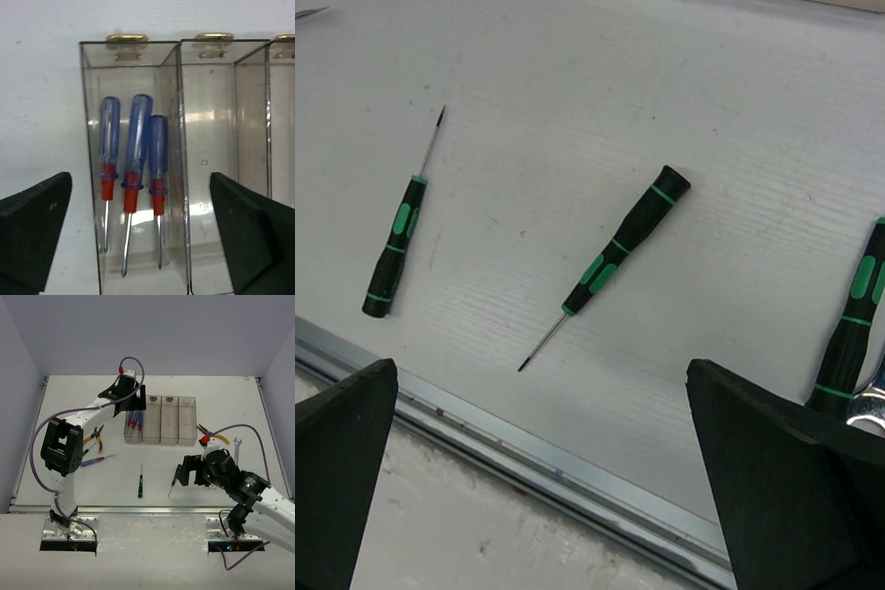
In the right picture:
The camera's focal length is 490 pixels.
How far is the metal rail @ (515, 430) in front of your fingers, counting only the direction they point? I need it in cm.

Roughly 5.7 centimeters

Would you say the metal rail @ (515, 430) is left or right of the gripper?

Left

